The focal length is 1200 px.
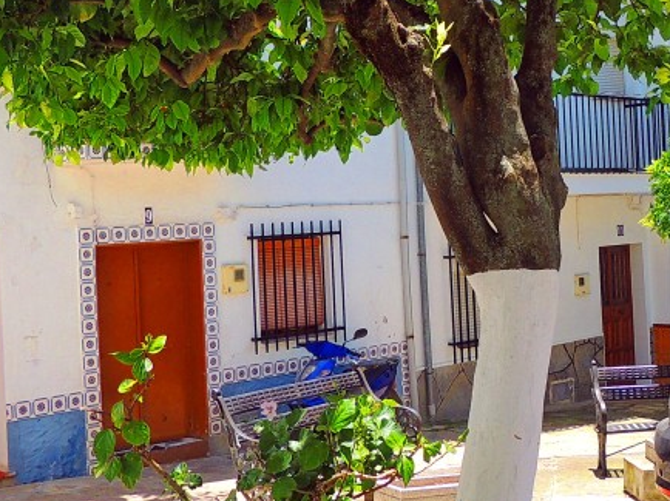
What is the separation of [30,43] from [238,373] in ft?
25.5

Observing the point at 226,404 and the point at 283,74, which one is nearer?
the point at 283,74

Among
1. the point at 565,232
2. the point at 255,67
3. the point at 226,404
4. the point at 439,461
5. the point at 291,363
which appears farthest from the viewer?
the point at 565,232

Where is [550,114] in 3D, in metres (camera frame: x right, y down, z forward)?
(0.77, -0.48, 4.23)

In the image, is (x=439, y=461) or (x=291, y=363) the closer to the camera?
(x=439, y=461)

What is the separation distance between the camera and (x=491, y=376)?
4.00 metres

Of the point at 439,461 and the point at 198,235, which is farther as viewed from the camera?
the point at 198,235

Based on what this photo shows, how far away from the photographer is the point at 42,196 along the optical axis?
11.3m

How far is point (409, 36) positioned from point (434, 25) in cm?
23

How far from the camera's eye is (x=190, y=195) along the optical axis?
41.1 feet

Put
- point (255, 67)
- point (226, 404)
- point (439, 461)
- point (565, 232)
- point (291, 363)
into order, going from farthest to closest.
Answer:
point (565, 232) > point (291, 363) > point (226, 404) > point (439, 461) > point (255, 67)

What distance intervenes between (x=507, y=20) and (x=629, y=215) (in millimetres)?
13617

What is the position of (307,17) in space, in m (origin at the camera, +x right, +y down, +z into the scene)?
(-0.13, -1.11, 5.72)

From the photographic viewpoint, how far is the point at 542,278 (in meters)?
3.95

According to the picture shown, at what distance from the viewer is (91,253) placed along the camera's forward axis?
11.7 metres

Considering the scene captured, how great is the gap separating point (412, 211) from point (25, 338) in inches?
208

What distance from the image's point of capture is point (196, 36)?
17.1 feet

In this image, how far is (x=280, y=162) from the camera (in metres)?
13.2

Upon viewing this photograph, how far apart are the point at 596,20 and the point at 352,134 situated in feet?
5.41

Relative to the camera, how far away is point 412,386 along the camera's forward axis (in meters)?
14.6

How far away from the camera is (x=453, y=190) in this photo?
3965mm

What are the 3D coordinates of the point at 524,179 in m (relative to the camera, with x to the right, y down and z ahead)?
(0.63, -0.24, 3.97)

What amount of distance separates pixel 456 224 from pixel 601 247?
1465cm
